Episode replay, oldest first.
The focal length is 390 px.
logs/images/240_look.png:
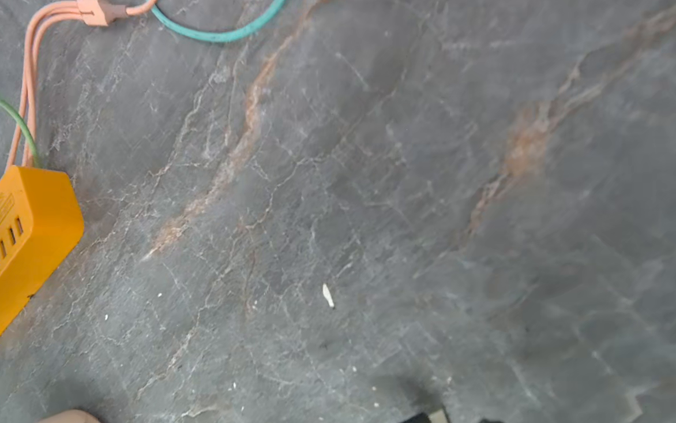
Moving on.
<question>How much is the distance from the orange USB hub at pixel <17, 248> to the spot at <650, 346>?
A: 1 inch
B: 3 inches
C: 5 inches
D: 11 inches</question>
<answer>D: 11 inches</answer>
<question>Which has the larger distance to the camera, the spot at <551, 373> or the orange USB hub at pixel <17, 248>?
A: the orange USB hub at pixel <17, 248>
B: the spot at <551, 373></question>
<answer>A: the orange USB hub at pixel <17, 248></answer>
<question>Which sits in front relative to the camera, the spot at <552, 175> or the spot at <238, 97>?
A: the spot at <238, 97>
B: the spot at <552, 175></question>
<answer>B: the spot at <552, 175></answer>
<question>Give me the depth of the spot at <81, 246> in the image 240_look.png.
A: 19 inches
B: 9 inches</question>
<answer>B: 9 inches</answer>
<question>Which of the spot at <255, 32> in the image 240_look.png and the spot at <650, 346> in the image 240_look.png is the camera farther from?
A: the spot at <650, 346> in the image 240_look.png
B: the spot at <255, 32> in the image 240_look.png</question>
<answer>B: the spot at <255, 32> in the image 240_look.png</answer>
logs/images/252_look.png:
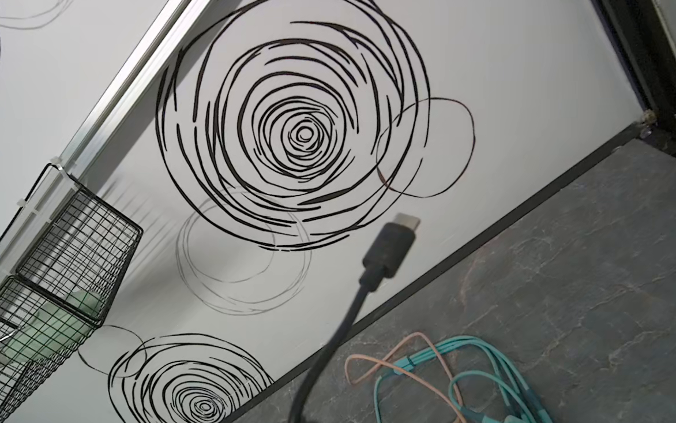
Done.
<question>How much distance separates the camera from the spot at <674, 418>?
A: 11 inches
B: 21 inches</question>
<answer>A: 11 inches</answer>
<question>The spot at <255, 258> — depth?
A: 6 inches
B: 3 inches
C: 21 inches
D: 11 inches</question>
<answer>C: 21 inches</answer>
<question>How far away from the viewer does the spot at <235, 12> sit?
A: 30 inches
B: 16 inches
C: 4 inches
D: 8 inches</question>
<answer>B: 16 inches</answer>
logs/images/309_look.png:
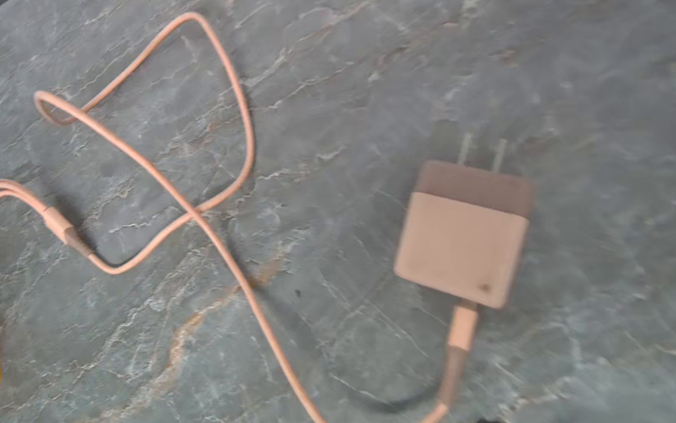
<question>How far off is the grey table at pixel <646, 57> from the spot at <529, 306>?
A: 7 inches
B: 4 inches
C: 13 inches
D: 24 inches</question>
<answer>B: 4 inches</answer>
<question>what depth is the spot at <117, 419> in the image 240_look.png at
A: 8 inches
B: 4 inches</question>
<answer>A: 8 inches</answer>
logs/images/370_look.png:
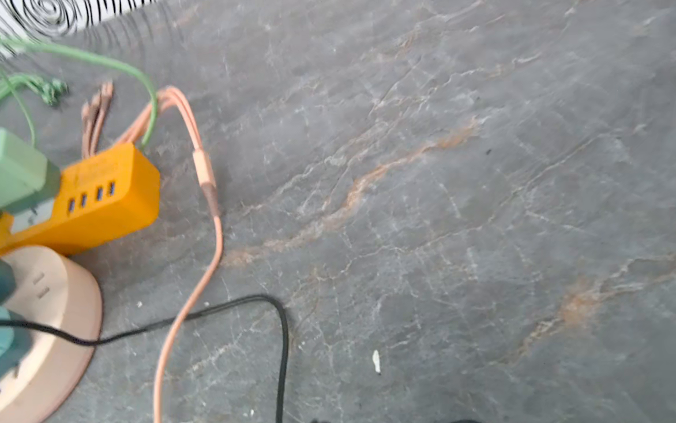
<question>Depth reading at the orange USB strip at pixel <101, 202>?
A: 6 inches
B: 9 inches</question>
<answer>B: 9 inches</answer>
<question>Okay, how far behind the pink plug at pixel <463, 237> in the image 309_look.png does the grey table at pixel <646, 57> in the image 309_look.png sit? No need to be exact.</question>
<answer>1 inch.</answer>
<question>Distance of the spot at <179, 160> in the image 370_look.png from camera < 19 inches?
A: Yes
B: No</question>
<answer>A: Yes</answer>
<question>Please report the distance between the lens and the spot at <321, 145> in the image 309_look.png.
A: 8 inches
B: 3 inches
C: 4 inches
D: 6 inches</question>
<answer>A: 8 inches</answer>
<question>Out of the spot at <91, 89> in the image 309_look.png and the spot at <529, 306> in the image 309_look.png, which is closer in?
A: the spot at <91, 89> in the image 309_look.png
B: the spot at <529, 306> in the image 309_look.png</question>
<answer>B: the spot at <529, 306> in the image 309_look.png</answer>
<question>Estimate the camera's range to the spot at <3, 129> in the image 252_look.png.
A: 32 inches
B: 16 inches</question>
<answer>B: 16 inches</answer>
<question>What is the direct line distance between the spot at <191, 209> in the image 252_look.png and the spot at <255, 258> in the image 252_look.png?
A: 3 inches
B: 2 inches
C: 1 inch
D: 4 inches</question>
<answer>D: 4 inches</answer>
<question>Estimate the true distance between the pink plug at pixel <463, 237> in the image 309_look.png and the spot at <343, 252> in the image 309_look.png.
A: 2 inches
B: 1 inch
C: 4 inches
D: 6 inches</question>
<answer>A: 2 inches</answer>
